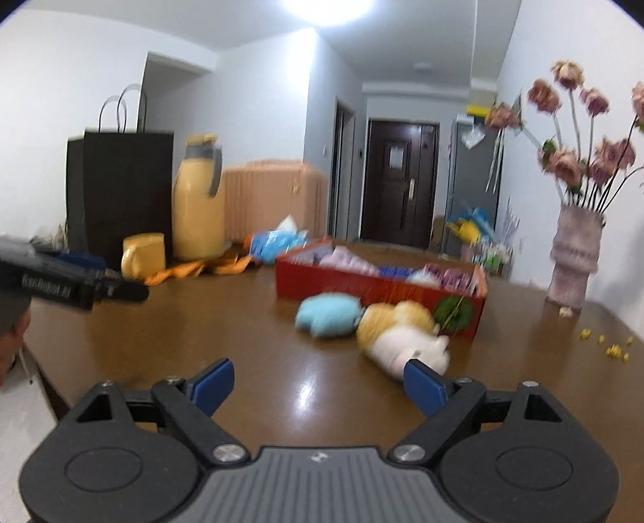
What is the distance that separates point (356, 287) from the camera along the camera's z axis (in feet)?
1.45

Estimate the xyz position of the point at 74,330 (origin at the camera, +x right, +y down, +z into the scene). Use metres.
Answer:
(-0.362, 0.089, 0.333)

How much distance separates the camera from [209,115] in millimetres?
3266

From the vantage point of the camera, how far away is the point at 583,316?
49.6cm

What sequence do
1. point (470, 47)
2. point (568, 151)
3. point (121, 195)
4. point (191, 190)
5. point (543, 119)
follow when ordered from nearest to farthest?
1. point (568, 151)
2. point (121, 195)
3. point (191, 190)
4. point (543, 119)
5. point (470, 47)

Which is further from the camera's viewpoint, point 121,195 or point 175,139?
point 175,139

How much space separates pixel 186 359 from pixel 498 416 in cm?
32.0

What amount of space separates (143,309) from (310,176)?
1.696 feet

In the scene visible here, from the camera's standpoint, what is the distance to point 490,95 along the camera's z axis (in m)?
2.94

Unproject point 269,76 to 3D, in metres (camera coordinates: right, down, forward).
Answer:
(-0.564, -2.046, 2.898)

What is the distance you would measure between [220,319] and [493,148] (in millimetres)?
3166

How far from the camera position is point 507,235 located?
7.063 feet

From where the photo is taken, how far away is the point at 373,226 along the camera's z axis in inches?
197.10

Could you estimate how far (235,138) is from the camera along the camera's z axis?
3.18 meters

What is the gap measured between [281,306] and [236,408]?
0.788 feet

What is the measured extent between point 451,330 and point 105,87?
125.77 inches

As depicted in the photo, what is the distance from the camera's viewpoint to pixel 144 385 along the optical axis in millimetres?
253

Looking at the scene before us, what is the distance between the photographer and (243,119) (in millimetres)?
3109

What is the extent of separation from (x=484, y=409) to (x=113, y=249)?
700 millimetres

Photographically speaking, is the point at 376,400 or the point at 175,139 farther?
the point at 175,139

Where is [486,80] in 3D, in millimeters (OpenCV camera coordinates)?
(1980, -2275, 2891)

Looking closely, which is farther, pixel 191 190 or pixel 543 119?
pixel 543 119

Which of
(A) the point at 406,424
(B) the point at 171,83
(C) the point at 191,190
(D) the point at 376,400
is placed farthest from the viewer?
(B) the point at 171,83
